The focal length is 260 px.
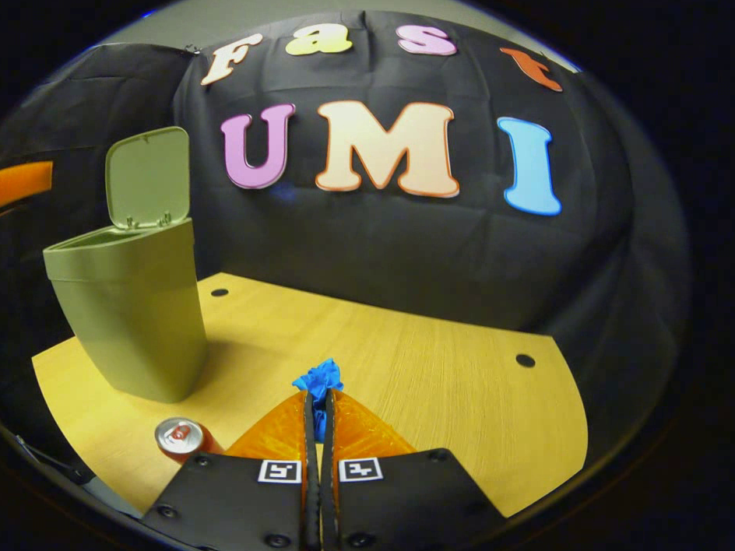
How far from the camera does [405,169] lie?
562 millimetres

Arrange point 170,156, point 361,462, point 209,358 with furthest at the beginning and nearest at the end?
point 209,358 > point 170,156 > point 361,462

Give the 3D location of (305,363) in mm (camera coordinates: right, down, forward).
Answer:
(-106, 179, 409)

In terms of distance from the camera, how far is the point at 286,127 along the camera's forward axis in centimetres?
56.6

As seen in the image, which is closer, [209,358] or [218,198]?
[209,358]

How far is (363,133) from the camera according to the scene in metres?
0.551

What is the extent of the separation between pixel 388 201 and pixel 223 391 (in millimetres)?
582

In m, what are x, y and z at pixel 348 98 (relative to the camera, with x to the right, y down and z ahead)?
(-0.019, -0.556, 0.521)

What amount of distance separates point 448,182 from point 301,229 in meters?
0.419

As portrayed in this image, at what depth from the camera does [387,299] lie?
67.5 centimetres

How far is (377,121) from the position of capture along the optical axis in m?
0.534

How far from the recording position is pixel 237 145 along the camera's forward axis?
60.9 cm

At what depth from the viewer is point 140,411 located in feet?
0.649

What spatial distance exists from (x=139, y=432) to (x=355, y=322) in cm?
51.3

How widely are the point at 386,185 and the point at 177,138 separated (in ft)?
1.578

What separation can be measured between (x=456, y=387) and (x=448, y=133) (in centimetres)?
63.7

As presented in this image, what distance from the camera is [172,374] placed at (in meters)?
0.240

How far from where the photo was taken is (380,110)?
0.523 metres

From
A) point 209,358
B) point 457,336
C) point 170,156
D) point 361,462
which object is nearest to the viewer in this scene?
point 361,462

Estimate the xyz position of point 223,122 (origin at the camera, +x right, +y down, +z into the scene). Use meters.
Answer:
(-0.449, -0.608, 0.584)

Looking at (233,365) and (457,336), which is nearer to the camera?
(233,365)

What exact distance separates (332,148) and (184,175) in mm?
399

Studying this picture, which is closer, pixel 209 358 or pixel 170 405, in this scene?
pixel 170 405
